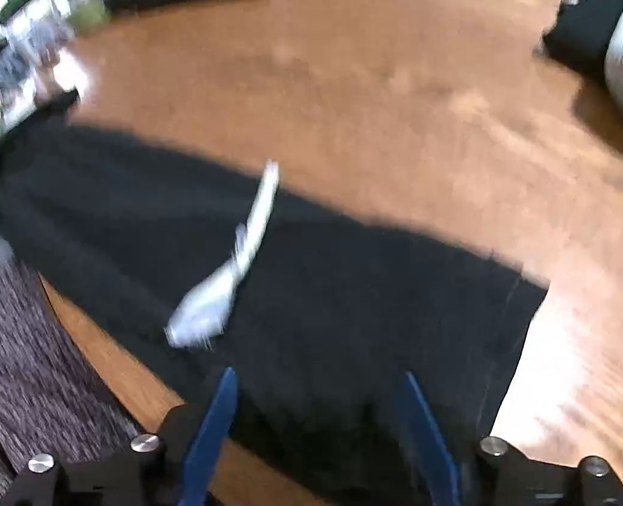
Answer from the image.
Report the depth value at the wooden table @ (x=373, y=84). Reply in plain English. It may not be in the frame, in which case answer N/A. The camera is 10.5in from the wooden table @ (x=373, y=84).
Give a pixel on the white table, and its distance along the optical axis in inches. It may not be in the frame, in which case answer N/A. N/A
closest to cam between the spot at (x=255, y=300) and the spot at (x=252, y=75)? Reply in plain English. The spot at (x=255, y=300).
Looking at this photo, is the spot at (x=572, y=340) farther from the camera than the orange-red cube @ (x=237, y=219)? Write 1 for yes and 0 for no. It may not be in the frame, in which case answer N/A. N/A
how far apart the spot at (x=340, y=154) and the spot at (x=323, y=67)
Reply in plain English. Roughly 4.1in.
